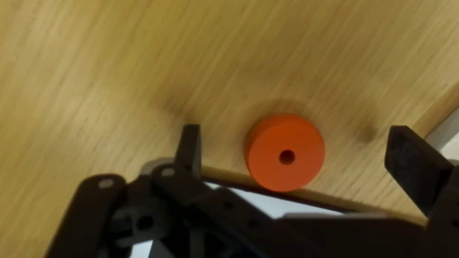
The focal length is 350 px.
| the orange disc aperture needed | 4 cm. |
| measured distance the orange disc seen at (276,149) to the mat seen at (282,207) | 3 cm. |
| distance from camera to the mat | 17 cm. |
